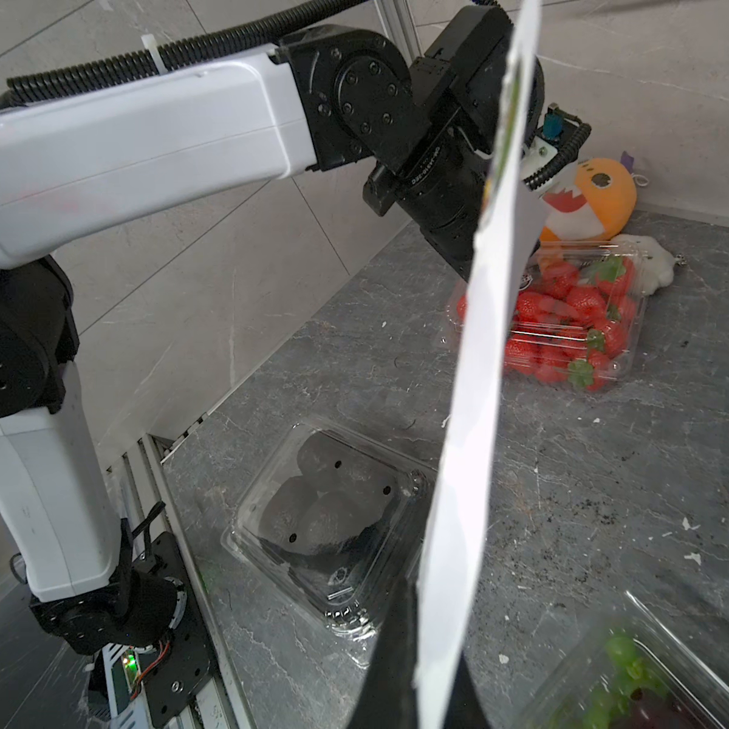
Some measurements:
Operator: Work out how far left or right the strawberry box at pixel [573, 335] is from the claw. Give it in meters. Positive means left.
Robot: -0.153
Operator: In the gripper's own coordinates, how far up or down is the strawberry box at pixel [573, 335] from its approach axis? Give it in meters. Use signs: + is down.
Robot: 0.076
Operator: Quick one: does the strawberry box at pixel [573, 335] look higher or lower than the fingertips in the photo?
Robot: higher
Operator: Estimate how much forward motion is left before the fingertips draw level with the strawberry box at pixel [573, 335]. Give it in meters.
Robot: 0.334
